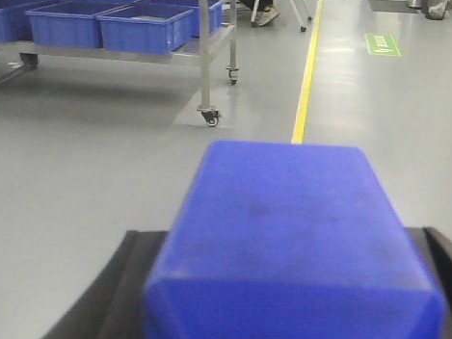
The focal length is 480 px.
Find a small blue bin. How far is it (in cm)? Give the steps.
Position in the image: (140, 27)
Endpoints: (102, 24), (191, 31)
Span in pixels = sqrt((191 - 102)^2 + (31 - 24)^2) = 89 px
True span ≈ 45.1 cm
Depth = focal length * true span / span in pixels = 480 * 45.1 / 89 = 243.2 cm
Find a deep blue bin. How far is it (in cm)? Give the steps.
Position in the image: (290, 273)
Endpoints: (157, 260), (420, 260)
Span in pixels = 420 - 157 = 263 px
True span ≈ 4.1 cm
Depth = focal length * true span / span in pixels = 480 * 4.1 / 263 = 7.5 cm
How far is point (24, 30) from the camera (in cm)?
253.0
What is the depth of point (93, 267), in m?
1.572
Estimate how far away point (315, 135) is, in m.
2.524
